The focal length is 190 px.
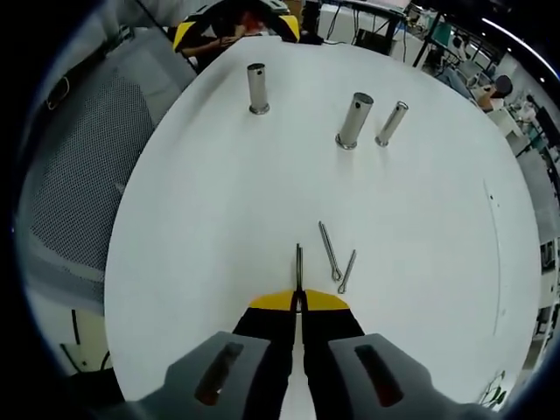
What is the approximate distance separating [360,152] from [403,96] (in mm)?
225

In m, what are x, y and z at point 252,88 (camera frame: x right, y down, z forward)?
(-0.044, -0.139, 0.173)

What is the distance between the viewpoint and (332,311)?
0.083 m

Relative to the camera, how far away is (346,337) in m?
0.062

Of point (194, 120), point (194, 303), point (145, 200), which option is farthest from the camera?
point (194, 120)

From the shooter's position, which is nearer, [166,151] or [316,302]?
[316,302]

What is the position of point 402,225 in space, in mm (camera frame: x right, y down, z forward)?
(112, 14, 164)

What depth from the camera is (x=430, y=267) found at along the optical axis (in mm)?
148

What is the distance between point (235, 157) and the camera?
0.598 ft

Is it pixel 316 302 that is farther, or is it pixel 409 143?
pixel 409 143

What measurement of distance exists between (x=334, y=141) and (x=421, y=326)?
8.88 inches

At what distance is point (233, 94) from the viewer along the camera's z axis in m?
0.226

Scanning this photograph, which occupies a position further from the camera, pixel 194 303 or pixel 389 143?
pixel 389 143

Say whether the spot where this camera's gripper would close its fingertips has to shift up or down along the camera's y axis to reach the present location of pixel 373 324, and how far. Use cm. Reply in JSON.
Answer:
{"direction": "down", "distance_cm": 3.7}

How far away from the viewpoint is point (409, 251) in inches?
6.06

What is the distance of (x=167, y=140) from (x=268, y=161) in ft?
0.482

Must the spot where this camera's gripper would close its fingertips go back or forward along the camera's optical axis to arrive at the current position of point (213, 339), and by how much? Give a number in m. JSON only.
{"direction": "back", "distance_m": 0.071}

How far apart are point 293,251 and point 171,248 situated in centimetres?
11.3

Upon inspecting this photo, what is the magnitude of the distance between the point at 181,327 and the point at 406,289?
210 millimetres

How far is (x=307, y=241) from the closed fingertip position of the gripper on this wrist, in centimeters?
4.7

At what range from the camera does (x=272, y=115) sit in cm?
20.8

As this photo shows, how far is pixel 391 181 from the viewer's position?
0.182 meters

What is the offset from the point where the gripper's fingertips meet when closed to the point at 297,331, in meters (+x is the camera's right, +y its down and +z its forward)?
(0.001, 0.034, 0.000)

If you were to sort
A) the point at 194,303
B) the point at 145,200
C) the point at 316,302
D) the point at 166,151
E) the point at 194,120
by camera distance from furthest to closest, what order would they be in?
1. the point at 194,120
2. the point at 166,151
3. the point at 145,200
4. the point at 194,303
5. the point at 316,302

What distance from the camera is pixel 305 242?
154mm

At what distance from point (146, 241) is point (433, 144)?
0.404 meters

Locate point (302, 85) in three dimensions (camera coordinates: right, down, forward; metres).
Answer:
(0.017, -0.197, 0.240)
